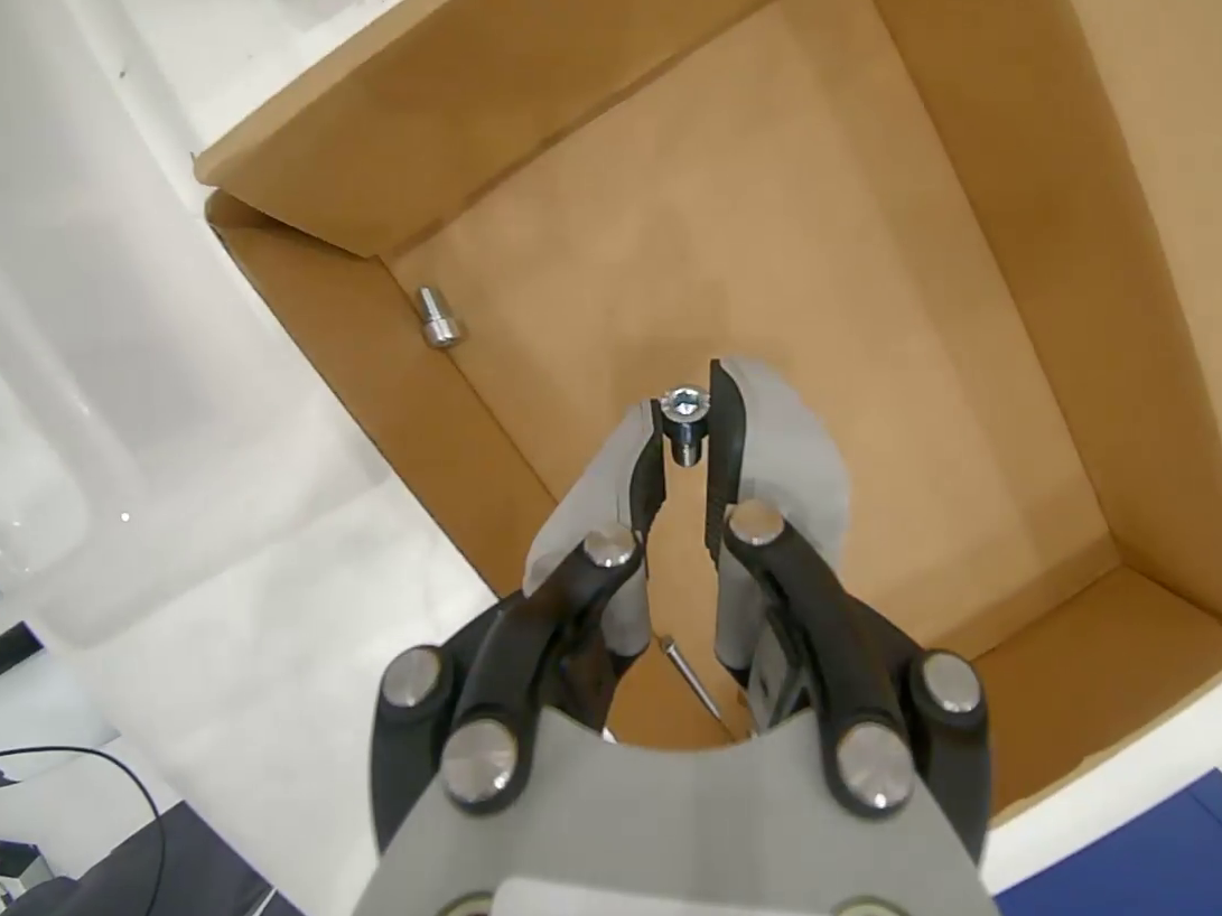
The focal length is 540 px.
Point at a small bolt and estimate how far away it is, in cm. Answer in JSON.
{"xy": [687, 442], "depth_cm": 12.2}
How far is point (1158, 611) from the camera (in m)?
0.22
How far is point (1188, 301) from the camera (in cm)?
15.5
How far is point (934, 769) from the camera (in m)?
0.06
